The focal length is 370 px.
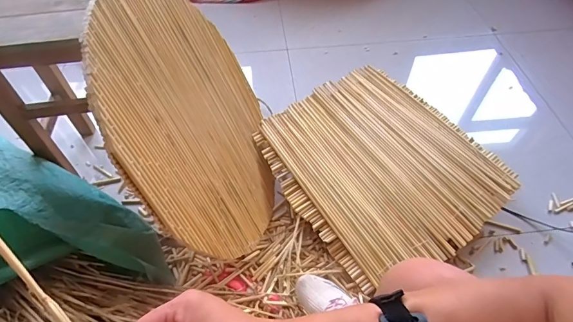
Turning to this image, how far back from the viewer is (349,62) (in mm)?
1293

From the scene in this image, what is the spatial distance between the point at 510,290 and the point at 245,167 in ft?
2.090

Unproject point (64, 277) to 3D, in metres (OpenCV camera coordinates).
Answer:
(-0.451, 0.236, 0.740)

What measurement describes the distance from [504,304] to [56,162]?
94.4cm

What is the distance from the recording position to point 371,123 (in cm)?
101.3

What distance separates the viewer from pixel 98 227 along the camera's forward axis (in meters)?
0.771

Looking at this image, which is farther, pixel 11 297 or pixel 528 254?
pixel 528 254

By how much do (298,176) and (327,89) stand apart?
30.3cm

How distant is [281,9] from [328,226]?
1.024 meters

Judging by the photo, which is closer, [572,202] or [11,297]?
[11,297]

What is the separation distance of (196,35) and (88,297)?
23.22 inches

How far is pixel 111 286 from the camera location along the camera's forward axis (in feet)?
2.458

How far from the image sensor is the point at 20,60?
65.5 centimetres

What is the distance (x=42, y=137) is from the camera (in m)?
0.841

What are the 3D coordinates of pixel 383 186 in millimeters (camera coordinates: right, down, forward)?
(241, 63, 910)

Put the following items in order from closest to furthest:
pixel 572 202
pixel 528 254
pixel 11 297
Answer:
pixel 11 297, pixel 528 254, pixel 572 202

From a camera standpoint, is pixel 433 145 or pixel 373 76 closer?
pixel 433 145

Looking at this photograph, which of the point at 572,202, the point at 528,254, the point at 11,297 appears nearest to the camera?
the point at 11,297

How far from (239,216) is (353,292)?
308mm

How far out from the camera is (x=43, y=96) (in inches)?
37.42

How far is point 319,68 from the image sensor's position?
4.238 ft

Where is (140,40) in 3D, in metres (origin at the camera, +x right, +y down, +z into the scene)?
(-0.256, -0.211, 0.640)

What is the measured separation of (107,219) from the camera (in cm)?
78.4
